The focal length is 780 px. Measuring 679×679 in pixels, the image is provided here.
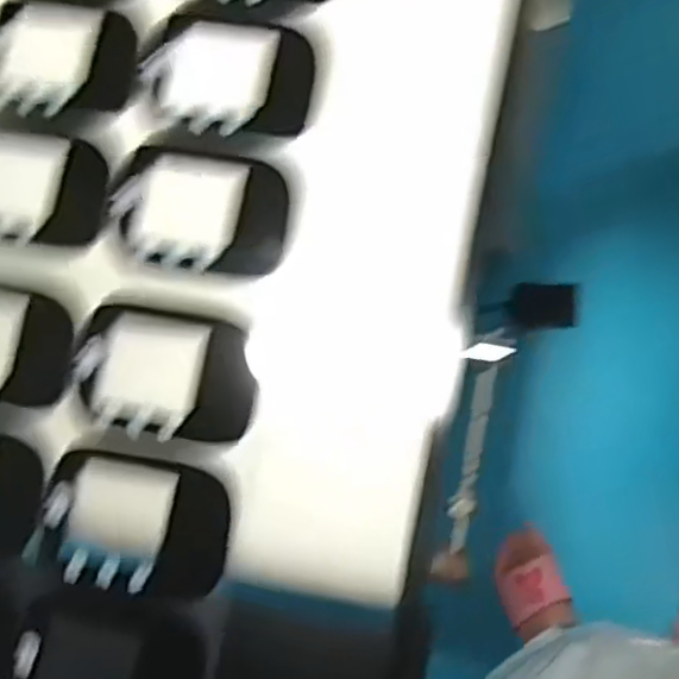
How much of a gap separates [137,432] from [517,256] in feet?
2.68

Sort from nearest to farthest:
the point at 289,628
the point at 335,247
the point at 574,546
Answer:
the point at 289,628 → the point at 335,247 → the point at 574,546

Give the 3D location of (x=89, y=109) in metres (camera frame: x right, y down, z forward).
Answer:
(-0.182, -0.167, 0.602)

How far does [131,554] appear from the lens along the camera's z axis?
1.717 feet

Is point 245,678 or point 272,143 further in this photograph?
point 272,143

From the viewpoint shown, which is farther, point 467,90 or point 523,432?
point 523,432

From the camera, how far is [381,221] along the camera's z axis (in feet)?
1.82

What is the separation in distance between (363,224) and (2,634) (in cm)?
37.1

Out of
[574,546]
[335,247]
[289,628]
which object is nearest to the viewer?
[289,628]

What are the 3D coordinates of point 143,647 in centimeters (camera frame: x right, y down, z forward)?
(-13.2, 20.6, 51.7)

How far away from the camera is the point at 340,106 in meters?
0.57

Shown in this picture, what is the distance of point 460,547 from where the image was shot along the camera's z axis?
520mm

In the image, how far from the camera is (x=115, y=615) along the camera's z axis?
1.707 feet

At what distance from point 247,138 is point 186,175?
0.167 ft

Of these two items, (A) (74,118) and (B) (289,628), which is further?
(A) (74,118)

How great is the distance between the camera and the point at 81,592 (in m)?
0.53

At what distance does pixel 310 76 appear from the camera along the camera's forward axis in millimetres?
581

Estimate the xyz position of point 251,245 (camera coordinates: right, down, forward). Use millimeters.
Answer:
(-61, -65, 561)

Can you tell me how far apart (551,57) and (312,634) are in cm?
89.2

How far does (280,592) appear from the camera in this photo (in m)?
0.51

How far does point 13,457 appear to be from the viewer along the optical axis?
1.811 feet

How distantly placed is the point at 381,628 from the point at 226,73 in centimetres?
40.1
